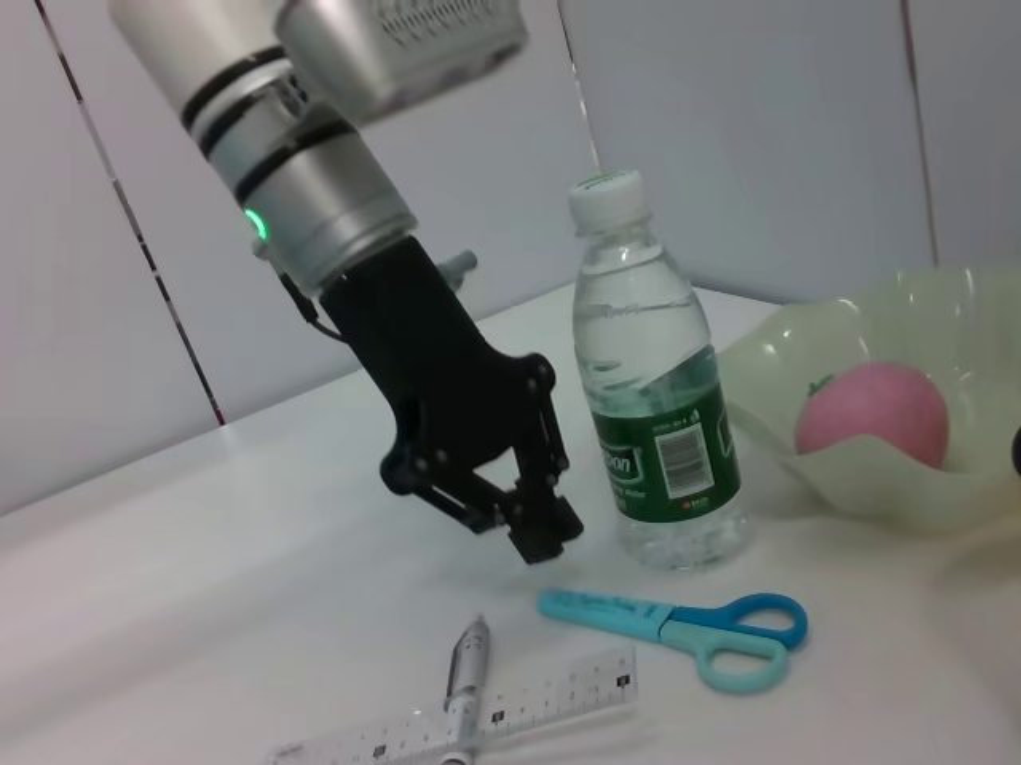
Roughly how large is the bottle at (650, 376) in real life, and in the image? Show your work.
Physical size ~ 17.8 cm
Endpoints: (603, 175), (696, 566)
Size in pixels = sqrt((696 - 603)**2 + (566 - 175)**2) = 402 px
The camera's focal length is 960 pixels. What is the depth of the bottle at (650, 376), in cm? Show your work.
Depth = focal length * physical size / size in pixels = 960 * 17.8 / 402 = 42.5 cm
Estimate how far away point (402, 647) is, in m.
0.450
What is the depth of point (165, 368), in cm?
80.2
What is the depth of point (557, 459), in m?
0.407
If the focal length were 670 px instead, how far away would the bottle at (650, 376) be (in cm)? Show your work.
Depth = focal length * physical size / size in pixels = 670 * 17.8 / 402 = 29.7 cm
